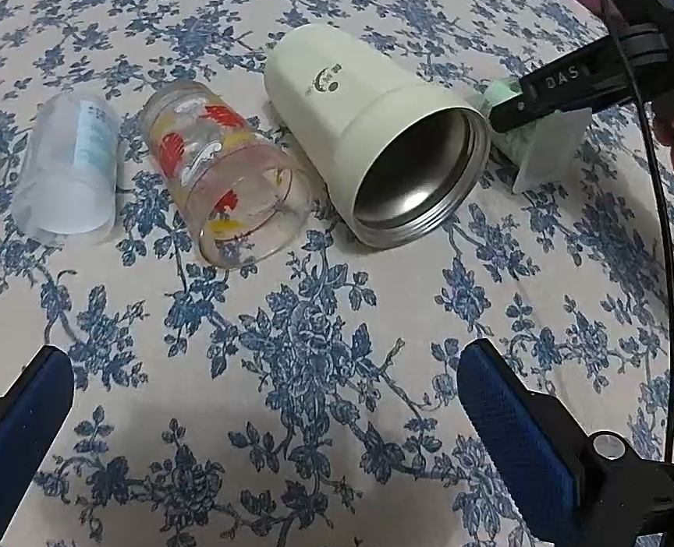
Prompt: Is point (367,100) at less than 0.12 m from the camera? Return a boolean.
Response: false

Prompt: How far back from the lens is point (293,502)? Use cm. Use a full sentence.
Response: Point (293,502) appears at a camera distance of 19.3 cm.

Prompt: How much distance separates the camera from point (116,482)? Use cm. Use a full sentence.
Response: From where the picture was taken, point (116,482) is about 18.2 cm away.

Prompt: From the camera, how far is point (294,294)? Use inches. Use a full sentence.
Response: In this image, the depth of point (294,294) is roughly 9.8 in.

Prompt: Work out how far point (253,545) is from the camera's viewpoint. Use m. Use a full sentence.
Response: From the lens, point (253,545) is about 0.180 m away.

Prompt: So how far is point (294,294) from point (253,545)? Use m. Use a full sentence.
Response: The vector from point (294,294) to point (253,545) has a length of 0.128 m.

